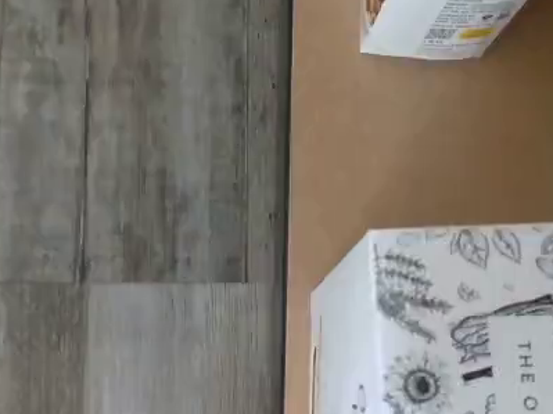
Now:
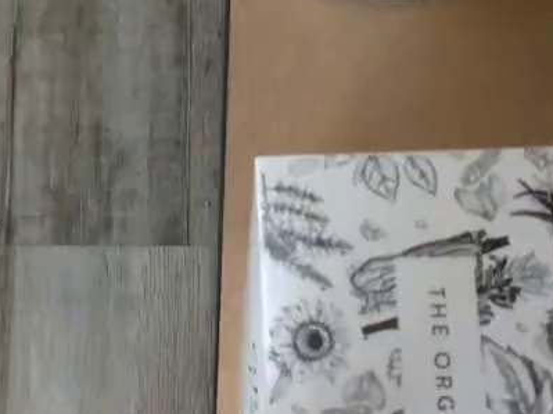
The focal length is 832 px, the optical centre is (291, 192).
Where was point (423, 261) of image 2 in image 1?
[512, 318]
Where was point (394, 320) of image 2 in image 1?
[489, 369]
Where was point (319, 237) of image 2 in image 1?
[423, 298]
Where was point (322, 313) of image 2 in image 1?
[428, 362]
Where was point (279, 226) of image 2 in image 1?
[390, 288]
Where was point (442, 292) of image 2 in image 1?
[528, 346]
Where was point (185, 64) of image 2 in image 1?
[241, 114]
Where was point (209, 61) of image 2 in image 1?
[265, 111]
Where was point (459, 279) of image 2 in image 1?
[542, 334]
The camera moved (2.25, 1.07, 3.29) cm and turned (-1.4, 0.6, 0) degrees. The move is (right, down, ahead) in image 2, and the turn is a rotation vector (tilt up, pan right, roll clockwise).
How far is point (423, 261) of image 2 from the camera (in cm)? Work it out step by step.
Same point in image 1: (512, 318)
Lens distortion: small
Corrected for the turn = (512, 318) rotated by (1.4, -0.6, 0) degrees = (502, 297)
Shift in x = 502 − 423 = 79 px
Pixels from centre = 502 − 291 = 211 px
Depth = (focal length × move right − pixels from centre × move ahead) ÷ shift = (832 × 2.25 − 211 × 3.29) ÷ 79 = (1872 − 694.19) ÷ 79 = 1177.81 ÷ 79 = 14.9 cm
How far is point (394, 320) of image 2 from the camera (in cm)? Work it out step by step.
Same point in image 1: (489, 369)
Lens distortion: small
Corrected for the turn = (489, 369) rotated by (1.4, -0.6, 0) degrees = (479, 347)
Shift in x = 479 − 394 = 85 px
Pixels from centre = 479 − 291 = 188 px
Depth = (focal length × move right − pixels from centre × move ahead) ÷ shift = (832 × 2.25 − 188 × 3.29) ÷ 85 = (1872 − 618.52) ÷ 85 = 1253.48 ÷ 85 = 14.7 cm
